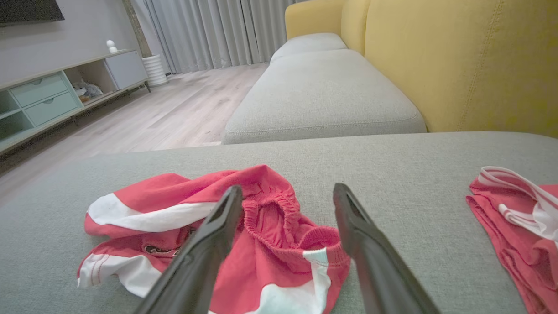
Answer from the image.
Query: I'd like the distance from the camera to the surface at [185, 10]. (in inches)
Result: About 131.6in.
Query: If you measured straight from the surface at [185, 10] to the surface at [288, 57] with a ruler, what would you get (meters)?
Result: About 2.835m.
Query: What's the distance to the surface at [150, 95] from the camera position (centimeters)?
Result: About 277.5cm.
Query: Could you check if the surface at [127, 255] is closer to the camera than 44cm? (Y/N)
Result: Y.
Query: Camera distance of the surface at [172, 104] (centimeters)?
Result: About 223.9cm.
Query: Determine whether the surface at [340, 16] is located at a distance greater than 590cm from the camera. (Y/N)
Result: N.
